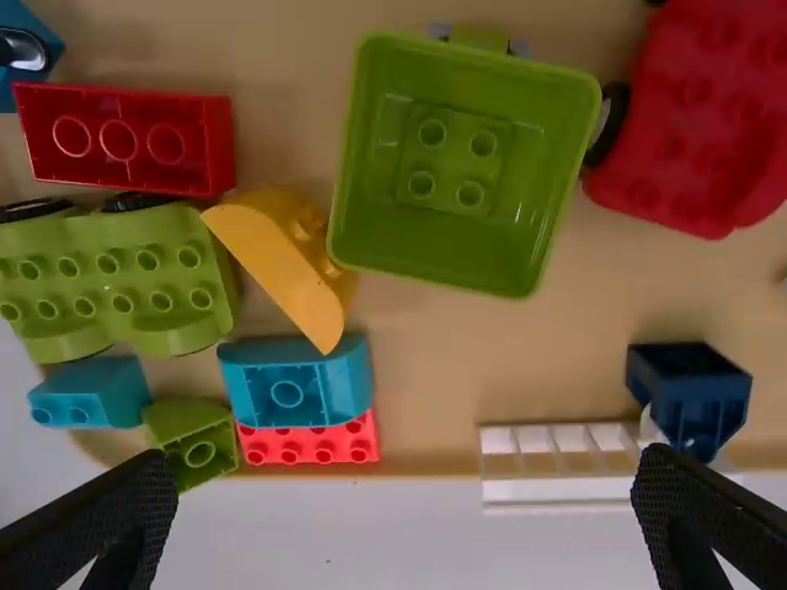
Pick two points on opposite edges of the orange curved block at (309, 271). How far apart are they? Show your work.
Physical size: about 5.4 cm
Endpoints: (241, 194), (347, 314)
Apparent size = sqrt((347 - 241)^2 + (314 - 194)^2) = 160 px
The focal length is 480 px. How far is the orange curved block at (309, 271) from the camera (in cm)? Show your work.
Distance = focal length * physical size / apparent size = 480 * 5.4 / 160 = 16.2 cm
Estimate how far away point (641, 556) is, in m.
0.251
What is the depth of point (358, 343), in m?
0.198
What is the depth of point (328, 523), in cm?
25.7
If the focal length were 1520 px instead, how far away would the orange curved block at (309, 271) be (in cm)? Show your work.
Distance = focal length * physical size / apparent size = 1520 * 5.4 / 160 = 51.3 cm
